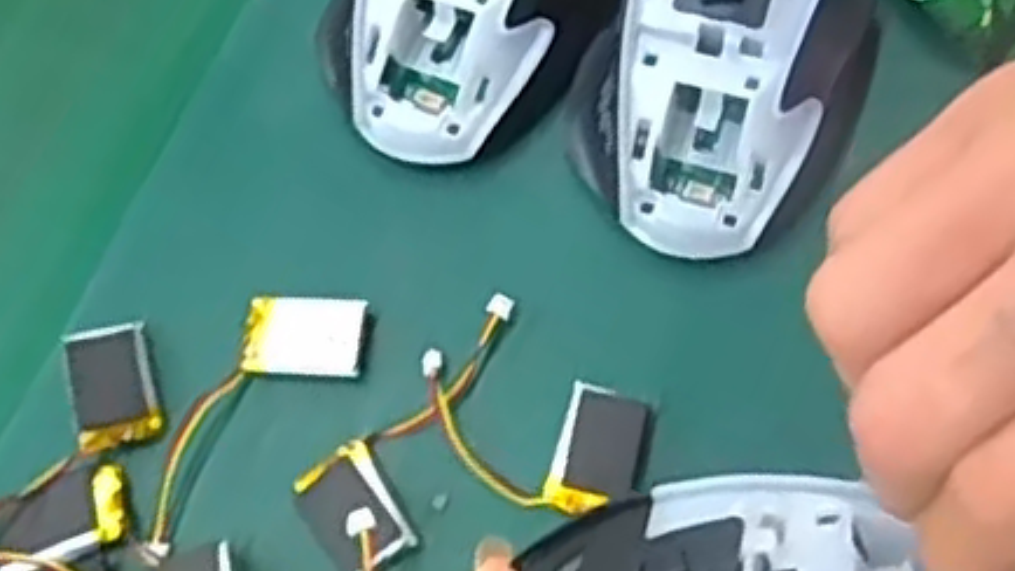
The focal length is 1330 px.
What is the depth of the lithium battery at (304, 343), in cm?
35.8
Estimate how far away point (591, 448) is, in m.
0.338
